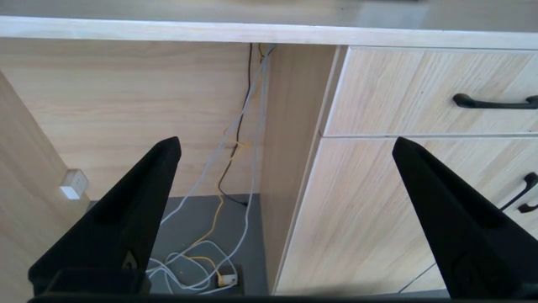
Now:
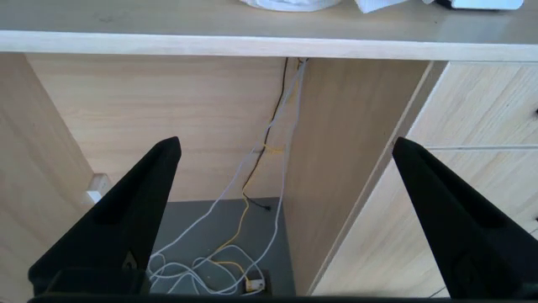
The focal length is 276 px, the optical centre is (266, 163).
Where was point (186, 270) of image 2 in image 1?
[159, 265]
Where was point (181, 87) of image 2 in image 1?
[148, 82]
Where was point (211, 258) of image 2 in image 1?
[185, 254]
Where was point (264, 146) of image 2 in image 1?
[236, 142]
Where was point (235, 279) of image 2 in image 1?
[208, 274]
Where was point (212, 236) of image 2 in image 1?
[187, 231]
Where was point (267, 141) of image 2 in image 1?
[239, 137]
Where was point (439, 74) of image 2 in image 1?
[343, 59]
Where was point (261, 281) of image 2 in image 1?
[234, 276]
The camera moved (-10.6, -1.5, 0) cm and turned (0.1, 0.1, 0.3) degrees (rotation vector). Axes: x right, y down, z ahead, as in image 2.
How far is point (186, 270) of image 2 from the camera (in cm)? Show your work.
Same point in image 1: (159, 265)
Lens distortion: small
With the camera's turn undone = (159, 265) rotated by (-0.1, -0.1, -0.3) degrees = (159, 266)
Parallax in x = 159 - 186 = -27 px
Pixels from centre = 159 - 266 = -107 px
Depth = (focal length * move right - pixels from centre * move ahead) / parallax = (276 * (-10.6) - (-107) * 0) / (-27) = (-2925.6 - 0) / (-27) = -2925.6 / (-27) = 108.4 cm
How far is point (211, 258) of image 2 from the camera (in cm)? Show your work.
Same point in image 1: (185, 254)
Lens distortion: small
With the camera's turn undone = (185, 254) rotated by (-0.1, -0.1, -0.3) degrees = (185, 255)
Parallax in x = 185 - 211 = -26 px
Pixels from centre = 185 - 266 = -81 px
Depth = (focal length * move right - pixels from centre * move ahead) / parallax = (276 * (-10.6) - (-81) * 0) / (-26) = (-2925.6 - 0) / (-26) = -2925.6 / (-26) = 112.5 cm
